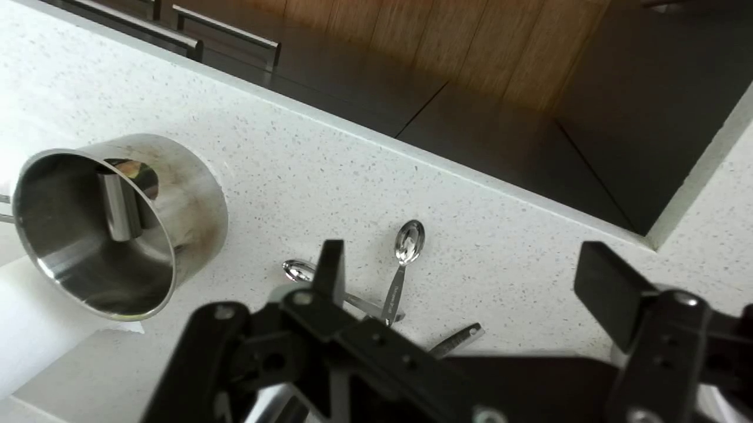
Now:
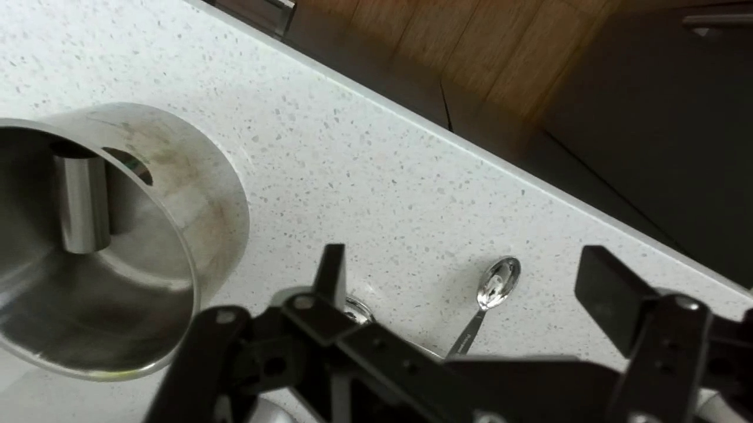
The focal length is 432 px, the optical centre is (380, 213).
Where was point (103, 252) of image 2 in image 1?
[137, 239]
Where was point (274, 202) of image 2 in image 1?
[244, 194]
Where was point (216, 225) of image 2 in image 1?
[191, 209]
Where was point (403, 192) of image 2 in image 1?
[330, 177]
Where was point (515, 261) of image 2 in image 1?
[418, 222]
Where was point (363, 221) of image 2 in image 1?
[307, 203]
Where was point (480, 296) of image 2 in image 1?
[398, 254]
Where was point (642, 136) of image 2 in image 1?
[615, 114]
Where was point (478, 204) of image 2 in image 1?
[385, 181]
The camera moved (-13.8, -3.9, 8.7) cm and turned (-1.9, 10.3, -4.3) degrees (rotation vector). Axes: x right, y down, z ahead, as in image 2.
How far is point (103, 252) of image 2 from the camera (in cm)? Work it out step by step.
Match in image 1: (137, 239)
Lens distortion: small
With the camera's turn undone = (137, 239) rotated by (1.9, -10.3, 4.3) degrees = (21, 203)
Shift in x = 21 - 103 = -82 px
Pixels from centre = 21 - 380 = -359 px
Depth = (focal length · move right - pixels from centre · move ahead) / shift = (432 · (-13.8) - (-359) · 8.7) / (-82) = (-5961.6 - (-3123.3)) / (-82) = -2838.3 / (-82) = 34.6 cm
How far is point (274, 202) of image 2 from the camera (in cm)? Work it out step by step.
Match in image 1: (244, 194)
Lens distortion: small
With the camera's turn undone = (244, 194) rotated by (1.9, -10.3, 4.3) degrees = (155, 164)
Shift in x = 155 - 274 = -119 px
Pixels from centre = 155 - 380 = -225 px
Depth = (focal length · move right - pixels from centre · move ahead) / shift = (432 · (-13.8) - (-225) · 8.7) / (-119) = (-5961.6 - (-1957.5)) / (-119) = -4004.1 / (-119) = 33.6 cm
